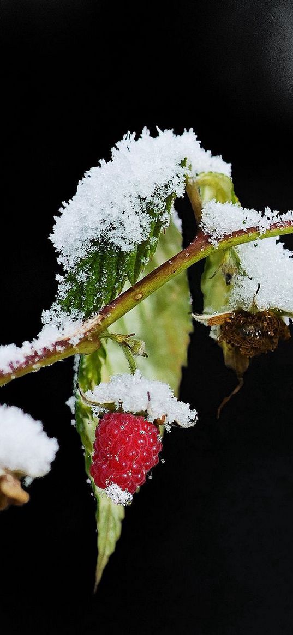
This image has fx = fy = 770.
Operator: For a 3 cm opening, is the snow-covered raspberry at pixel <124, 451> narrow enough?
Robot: Yep
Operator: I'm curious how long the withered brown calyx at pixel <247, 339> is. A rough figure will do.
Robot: Roughly 3 cm
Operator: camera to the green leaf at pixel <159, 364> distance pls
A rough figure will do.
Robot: Roughly 20 cm
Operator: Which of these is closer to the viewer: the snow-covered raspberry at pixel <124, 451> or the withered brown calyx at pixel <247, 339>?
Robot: The snow-covered raspberry
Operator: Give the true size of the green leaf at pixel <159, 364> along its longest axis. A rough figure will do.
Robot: Roughly 9 cm
